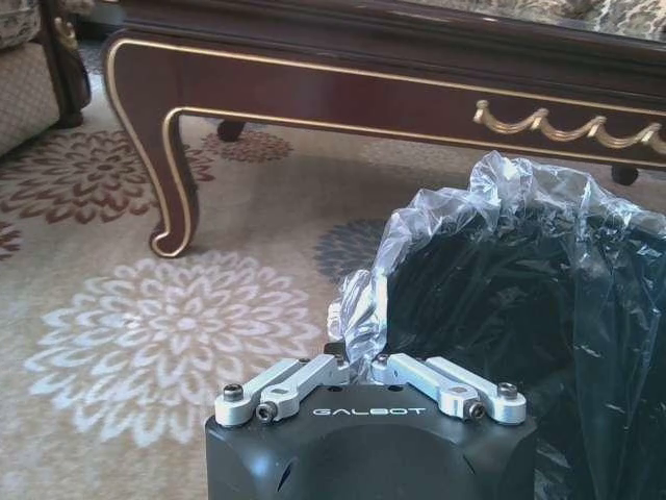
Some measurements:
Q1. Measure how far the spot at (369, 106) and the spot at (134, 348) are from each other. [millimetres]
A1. 552 mm

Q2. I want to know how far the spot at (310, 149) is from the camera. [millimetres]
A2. 1456 mm

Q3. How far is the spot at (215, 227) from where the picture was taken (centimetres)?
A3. 96.8 cm

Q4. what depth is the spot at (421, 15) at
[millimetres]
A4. 584 mm

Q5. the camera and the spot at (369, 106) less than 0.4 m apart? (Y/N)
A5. N

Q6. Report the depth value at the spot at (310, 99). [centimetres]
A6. 68.0 cm

